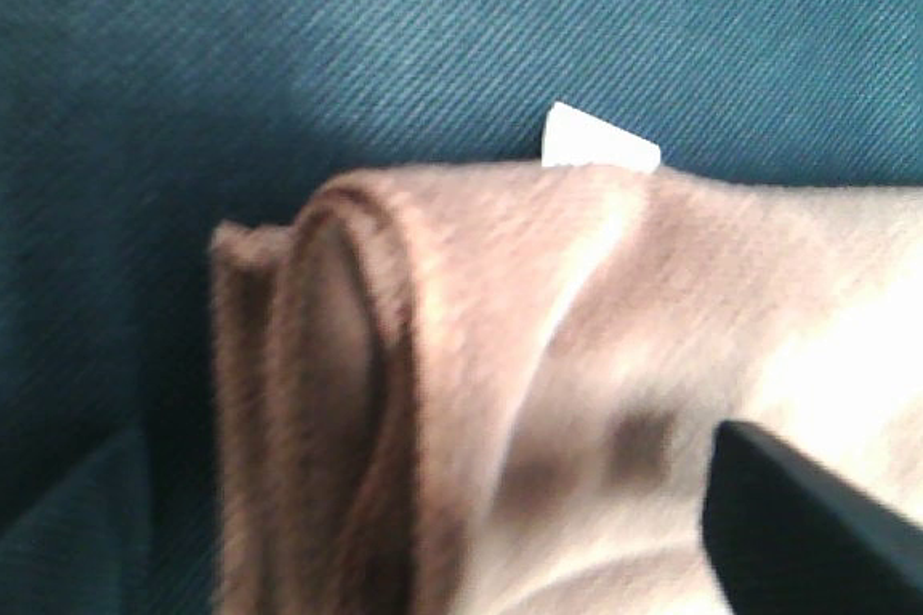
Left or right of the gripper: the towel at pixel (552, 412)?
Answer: right
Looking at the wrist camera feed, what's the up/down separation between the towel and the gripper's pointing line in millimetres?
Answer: 14 up
